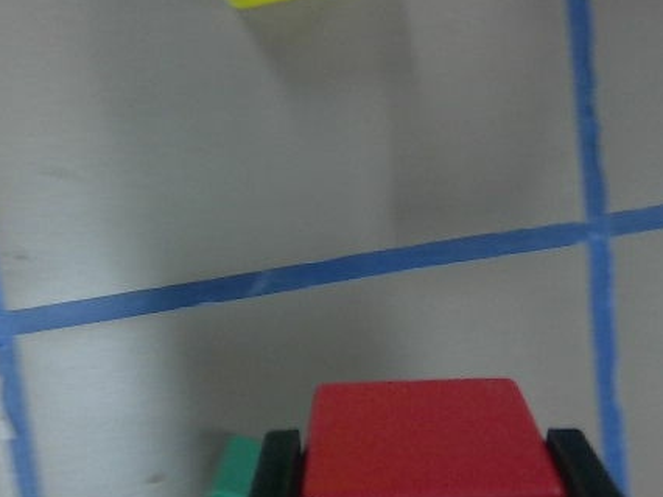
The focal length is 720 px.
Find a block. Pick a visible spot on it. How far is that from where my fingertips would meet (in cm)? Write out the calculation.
Where the fingertips would meet: pixel (421, 469), depth ≈ 16.0 cm
Block: pixel (431, 479), depth ≈ 13.3 cm
Forward = object depth − fingertip depth = 13.3 − 16.0 = -2.7 cm
Right of the fingertips ≈ 0.0 cm
Down from the fingertips ≈ -0.8 cm
Straight-line distance = √(forward² + right² + down²) = √((-2.7)² + 0.0² + (-0.8)²) = 2.8 cm
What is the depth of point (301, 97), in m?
0.283
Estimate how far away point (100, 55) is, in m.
0.277
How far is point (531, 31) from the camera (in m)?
0.287
